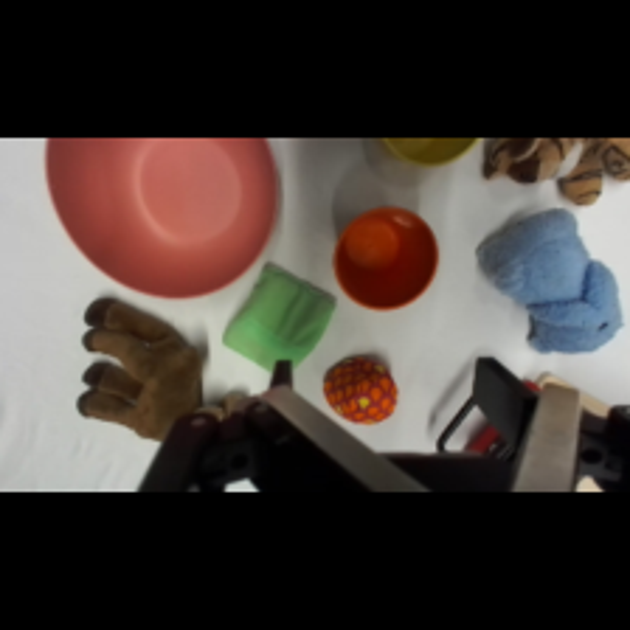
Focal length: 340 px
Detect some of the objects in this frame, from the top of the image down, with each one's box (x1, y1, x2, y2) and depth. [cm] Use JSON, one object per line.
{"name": "pink bowl", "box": [48, 138, 278, 298], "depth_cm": 32.3}
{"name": "tiger striped plush toy", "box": [484, 138, 630, 205], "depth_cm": 26.6}
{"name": "orange cup", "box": [335, 208, 439, 312], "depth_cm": 33.6}
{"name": "blue plush toy", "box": [478, 211, 622, 354], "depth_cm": 29.0}
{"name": "green cloth bag", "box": [225, 264, 335, 371], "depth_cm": 32.1}
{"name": "brown plush toy", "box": [79, 301, 202, 442], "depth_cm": 32.1}
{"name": "orange textured ball", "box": [323, 357, 399, 425], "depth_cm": 32.9}

